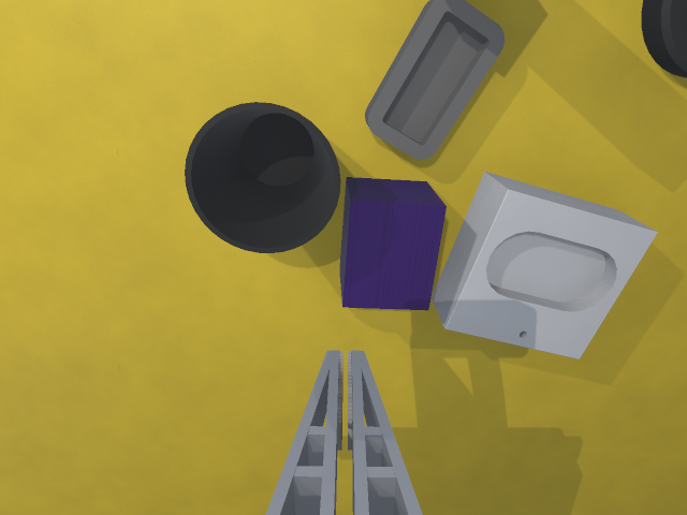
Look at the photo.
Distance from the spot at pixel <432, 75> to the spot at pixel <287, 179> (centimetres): 10.9 cm
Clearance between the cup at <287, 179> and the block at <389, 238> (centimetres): 1.4 cm
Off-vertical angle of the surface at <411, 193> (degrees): 0°
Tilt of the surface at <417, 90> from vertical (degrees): 90°
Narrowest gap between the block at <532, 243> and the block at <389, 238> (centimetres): 2.0 cm
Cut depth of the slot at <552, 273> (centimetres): 1.3 cm
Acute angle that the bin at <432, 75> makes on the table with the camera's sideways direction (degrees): 60°
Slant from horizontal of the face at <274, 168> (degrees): 0°
